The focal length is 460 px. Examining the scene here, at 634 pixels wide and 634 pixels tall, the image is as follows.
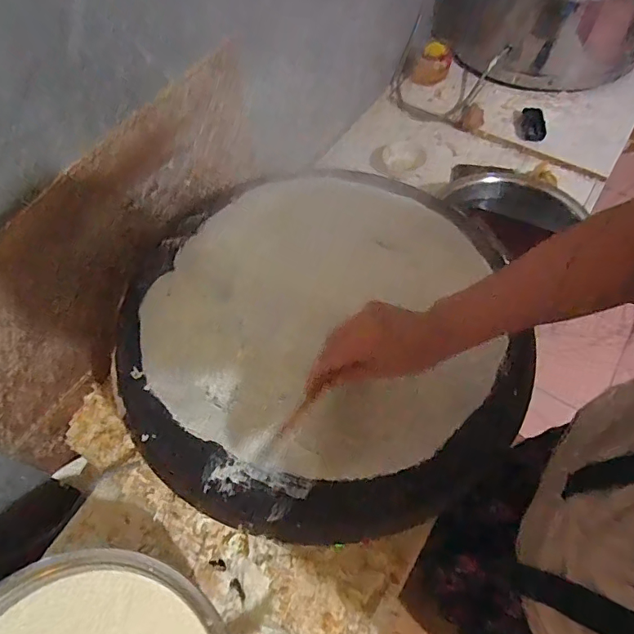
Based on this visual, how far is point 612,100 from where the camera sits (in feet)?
4.087

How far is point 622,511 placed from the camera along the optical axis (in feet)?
1.401

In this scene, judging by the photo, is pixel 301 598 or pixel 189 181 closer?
pixel 301 598

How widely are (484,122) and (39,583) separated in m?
1.335

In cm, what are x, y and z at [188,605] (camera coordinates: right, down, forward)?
(-17.0, 38.1, 60.6)

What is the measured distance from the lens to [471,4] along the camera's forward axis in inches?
45.90

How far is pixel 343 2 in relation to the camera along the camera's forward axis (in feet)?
3.651

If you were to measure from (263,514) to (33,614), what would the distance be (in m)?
0.371

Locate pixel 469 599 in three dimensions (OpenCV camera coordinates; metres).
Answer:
(0.290, 0.537, 0.874)

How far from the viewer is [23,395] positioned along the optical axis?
737mm

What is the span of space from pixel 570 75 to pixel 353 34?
58.4 cm

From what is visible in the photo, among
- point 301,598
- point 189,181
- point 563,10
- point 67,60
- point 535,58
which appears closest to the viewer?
point 67,60

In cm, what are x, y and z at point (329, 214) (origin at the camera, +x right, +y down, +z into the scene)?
(1.9, -15.2, 68.1)

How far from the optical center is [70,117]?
1.932 feet

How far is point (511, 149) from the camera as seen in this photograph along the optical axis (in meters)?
1.182

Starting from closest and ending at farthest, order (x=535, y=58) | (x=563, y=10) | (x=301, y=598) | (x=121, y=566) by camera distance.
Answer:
(x=121, y=566)
(x=301, y=598)
(x=563, y=10)
(x=535, y=58)

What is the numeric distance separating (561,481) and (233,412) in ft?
1.363

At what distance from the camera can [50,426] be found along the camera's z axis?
32.69 inches

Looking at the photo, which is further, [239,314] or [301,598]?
[301,598]

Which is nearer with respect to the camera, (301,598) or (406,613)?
(301,598)

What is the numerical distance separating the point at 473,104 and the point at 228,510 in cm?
116.9

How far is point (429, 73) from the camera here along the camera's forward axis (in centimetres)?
126.2

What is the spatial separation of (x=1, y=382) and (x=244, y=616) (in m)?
0.506
